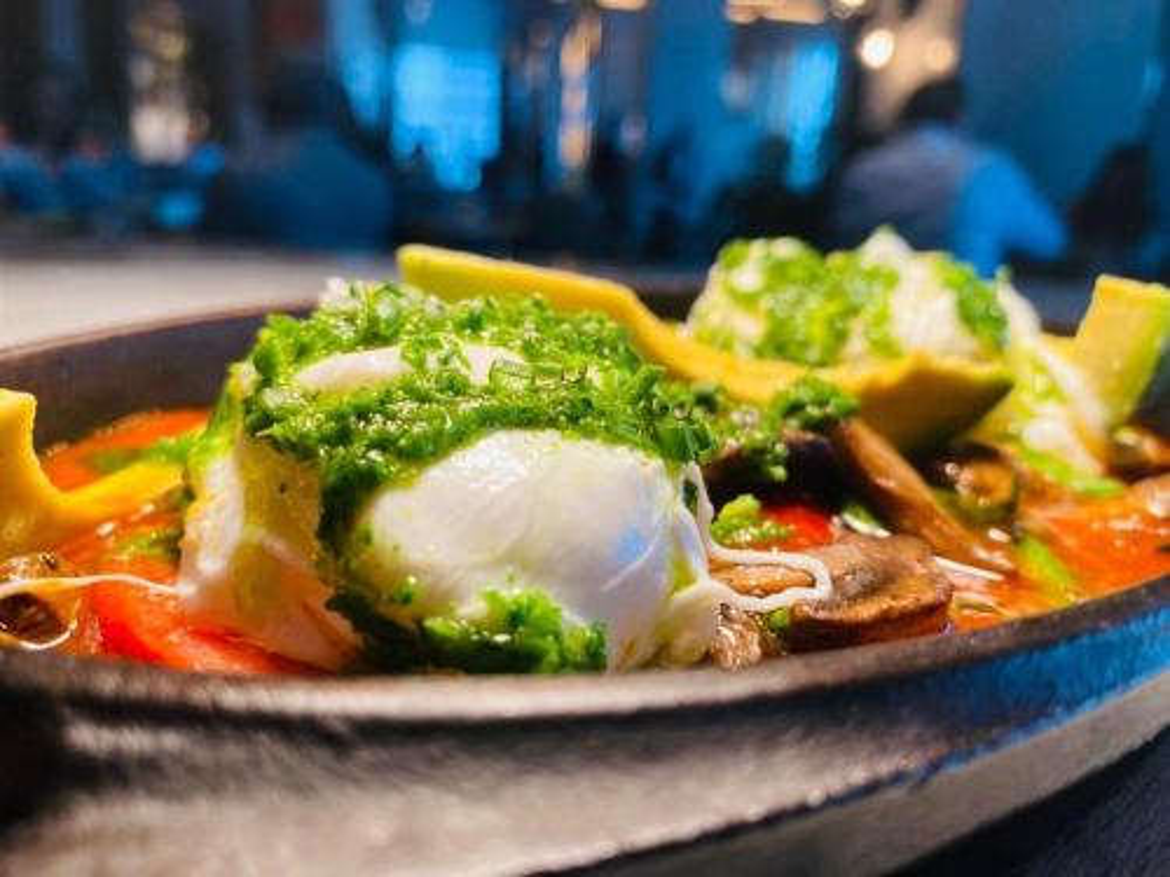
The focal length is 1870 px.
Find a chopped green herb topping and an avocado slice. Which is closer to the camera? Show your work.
Chopped green herb topping: pixel (445, 387), depth ≈ 20.6 cm
Avocado slice: pixel (881, 391), depth ≈ 29.8 cm
Compare the depths: 20.6 < 29.8
Answer: chopped green herb topping
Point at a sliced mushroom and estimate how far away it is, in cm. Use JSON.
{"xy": [857, 595], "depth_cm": 22.0}
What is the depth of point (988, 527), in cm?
28.3
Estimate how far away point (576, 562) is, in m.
0.194
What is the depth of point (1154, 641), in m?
0.192
